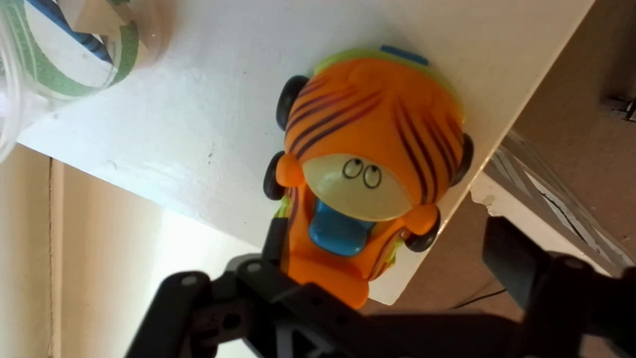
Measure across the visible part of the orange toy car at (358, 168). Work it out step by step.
Actual span ≈ 7.0 cm
Edges: (285, 135), (435, 204)
Apparent span = √((435 − 285)² + (204 − 135)²) = 165 px
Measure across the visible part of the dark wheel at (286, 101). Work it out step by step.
Actual span ≈ 2.6 cm
Edges: (277, 123), (299, 75)
Apparent span = √((299 − 277)² + (123 − 75)²) = 53 px
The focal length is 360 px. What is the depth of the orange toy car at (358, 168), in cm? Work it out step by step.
Depth = focal length × actual span / apparent span = 360 × 7.0 / 165 = 15.3 cm
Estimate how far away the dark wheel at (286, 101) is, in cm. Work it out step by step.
Depth = focal length × actual span / apparent span = 360 × 2.6 / 53 = 17.7 cm
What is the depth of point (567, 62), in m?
1.09
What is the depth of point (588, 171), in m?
1.22
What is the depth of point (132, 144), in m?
0.24
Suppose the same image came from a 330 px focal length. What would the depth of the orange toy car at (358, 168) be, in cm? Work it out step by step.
Depth = focal length × actual span / apparent span = 330 × 7.0 / 165 = 14.0 cm
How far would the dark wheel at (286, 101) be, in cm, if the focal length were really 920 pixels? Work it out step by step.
Depth = focal length × actual span / apparent span = 920 × 2.6 / 53 = 45.1 cm
